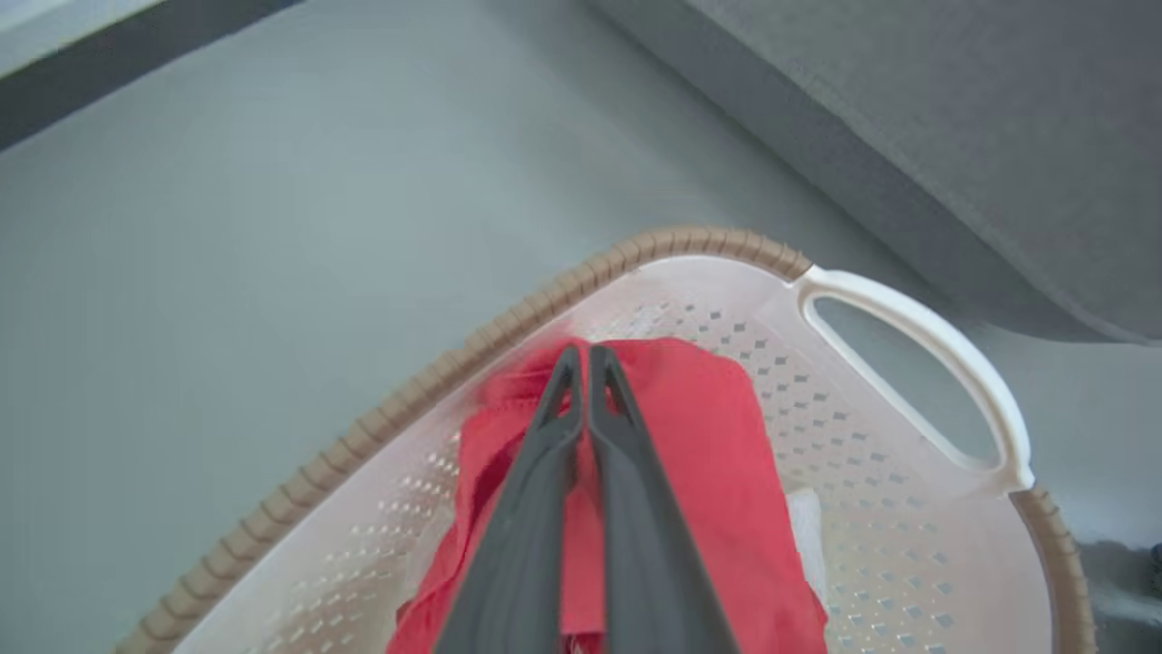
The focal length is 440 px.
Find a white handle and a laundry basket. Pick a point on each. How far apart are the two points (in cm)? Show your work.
White handle: pixel (853, 289), depth ≈ 16.0 cm
Laundry basket: pixel (954, 569), depth ≈ 17.2 cm
Gap in the image plane ≈ 12.4 cm
Depth gap = 17.2 − 16.0 = 1.2 cm
Distance = √(gap in the image plane² + depth gap²) = √(12.4² + 1.2²) = 12.5 cm
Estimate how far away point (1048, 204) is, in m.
0.208
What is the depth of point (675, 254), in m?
0.177
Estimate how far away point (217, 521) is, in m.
0.231
